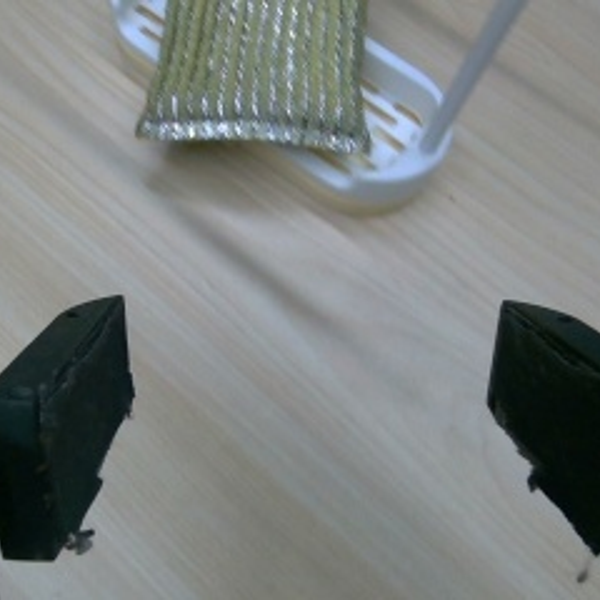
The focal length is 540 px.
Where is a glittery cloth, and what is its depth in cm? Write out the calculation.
Location: (256, 76)
Endpoints: (153, 76), (358, 76)
Size in pixels = 358 - 153 = 205 px
Real size: about 8.2 cm
Distance from the camera = focal length * real size / size in pixels = 540 * 8.2 / 205 = 21.6 cm
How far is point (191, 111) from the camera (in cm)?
20.8
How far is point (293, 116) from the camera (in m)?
0.205
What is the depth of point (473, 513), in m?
0.195
